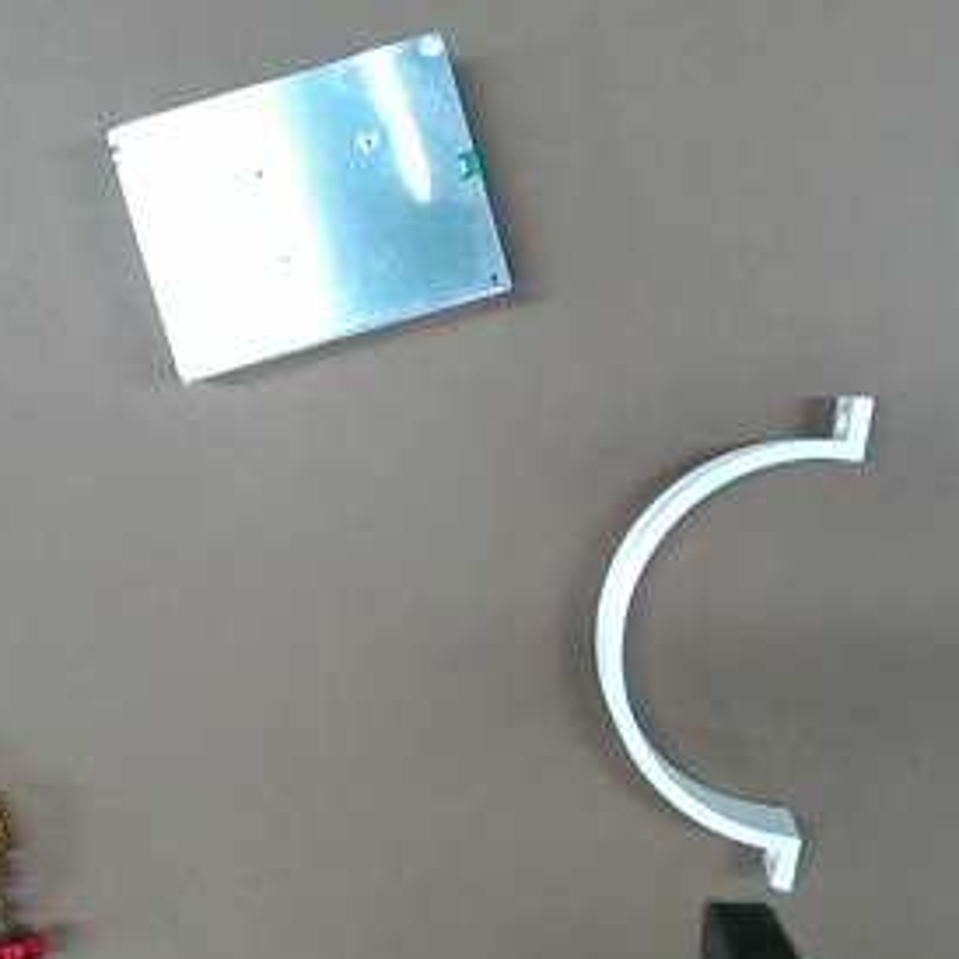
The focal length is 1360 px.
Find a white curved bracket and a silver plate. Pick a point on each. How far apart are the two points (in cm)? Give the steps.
White curved bracket: pixel (768, 831), depth ≈ 54.2 cm
Silver plate: pixel (309, 211), depth ≈ 50.6 cm
Offset in the image plane ≈ 30.2 cm
Depth offset = 54.2 - 50.6 = 3.6 cm
Distance = √(offset in the image plane² + depth offset²) = √(30.2² + 3.6²) = 30.4 cm
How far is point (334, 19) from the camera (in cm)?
53.5
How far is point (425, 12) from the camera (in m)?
0.534
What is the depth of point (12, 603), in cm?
56.5
